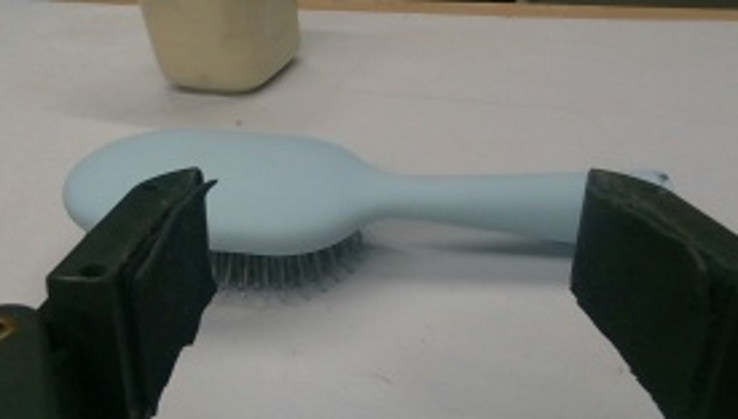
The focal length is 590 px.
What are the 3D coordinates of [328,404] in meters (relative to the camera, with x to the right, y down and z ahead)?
(-0.012, 0.059, 0.180)

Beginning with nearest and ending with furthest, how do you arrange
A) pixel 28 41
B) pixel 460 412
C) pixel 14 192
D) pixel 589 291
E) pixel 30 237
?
pixel 589 291, pixel 460 412, pixel 30 237, pixel 14 192, pixel 28 41

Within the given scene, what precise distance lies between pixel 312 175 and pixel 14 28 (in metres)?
0.478

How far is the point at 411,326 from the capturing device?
0.664 ft

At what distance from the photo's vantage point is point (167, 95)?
0.375 metres

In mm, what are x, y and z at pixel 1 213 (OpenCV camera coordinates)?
(-180, 2, 276)

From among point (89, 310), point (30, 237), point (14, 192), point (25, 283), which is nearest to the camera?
point (89, 310)

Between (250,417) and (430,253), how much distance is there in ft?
0.306

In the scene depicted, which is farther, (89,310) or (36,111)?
(36,111)

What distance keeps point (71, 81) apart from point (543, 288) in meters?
0.361

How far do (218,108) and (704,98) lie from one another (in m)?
0.273

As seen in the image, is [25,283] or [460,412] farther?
[25,283]

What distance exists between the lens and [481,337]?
197 mm

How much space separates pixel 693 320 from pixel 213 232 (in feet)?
0.498

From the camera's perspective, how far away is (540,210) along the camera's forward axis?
0.208 meters

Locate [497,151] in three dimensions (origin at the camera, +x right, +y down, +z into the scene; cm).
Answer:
(6.3, -2.8, 28.8)

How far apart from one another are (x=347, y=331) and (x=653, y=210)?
0.435 ft

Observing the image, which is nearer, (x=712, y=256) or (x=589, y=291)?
(x=712, y=256)

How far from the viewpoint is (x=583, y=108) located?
31.6 cm

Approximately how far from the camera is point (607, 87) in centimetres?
33.2

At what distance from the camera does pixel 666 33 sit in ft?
1.276

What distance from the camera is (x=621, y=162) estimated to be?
0.889ft

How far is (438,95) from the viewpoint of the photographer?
0.343 m
